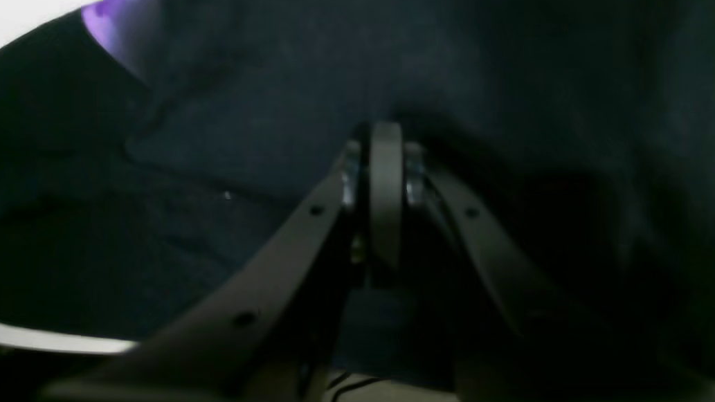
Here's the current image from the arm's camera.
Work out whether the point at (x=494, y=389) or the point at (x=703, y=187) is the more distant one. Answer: The point at (x=703, y=187) is deeper.
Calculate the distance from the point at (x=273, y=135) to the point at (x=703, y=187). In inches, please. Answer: They're about 6.0 inches apart.
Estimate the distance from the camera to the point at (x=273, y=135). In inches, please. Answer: Roughly 6.2 inches from the viewpoint.
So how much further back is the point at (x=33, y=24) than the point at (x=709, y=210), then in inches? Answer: The point at (x=33, y=24) sits 5.0 inches further back.
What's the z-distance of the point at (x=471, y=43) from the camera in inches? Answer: Roughly 4.8 inches.
